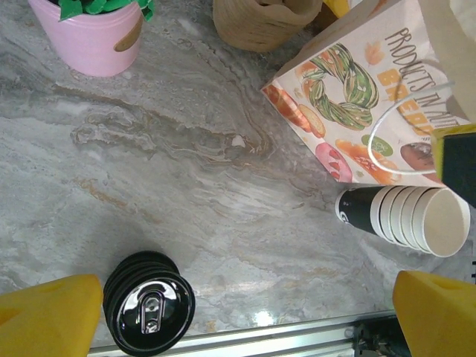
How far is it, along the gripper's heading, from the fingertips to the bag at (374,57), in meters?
approx. 0.228 m
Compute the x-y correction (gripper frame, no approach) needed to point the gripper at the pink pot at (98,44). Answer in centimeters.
left 14.7 cm, up 6.8 cm
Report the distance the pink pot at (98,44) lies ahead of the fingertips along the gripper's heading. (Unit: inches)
approx. 9.7 in
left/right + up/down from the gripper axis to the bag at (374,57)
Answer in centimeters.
right 12.1 cm, up 5.7 cm
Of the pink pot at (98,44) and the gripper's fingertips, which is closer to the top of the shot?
the pink pot at (98,44)
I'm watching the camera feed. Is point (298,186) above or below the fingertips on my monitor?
above
